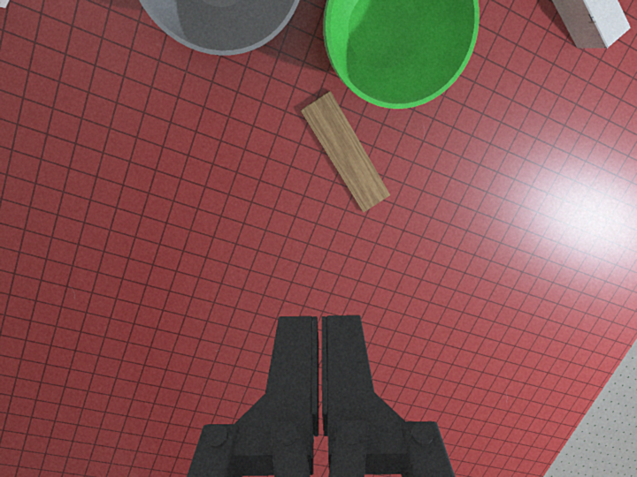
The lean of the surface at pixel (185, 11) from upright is 43°.
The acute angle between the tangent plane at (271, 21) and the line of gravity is 27°.
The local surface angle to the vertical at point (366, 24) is 90°.
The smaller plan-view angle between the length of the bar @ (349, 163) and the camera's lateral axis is 58°.
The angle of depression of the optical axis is 66°.
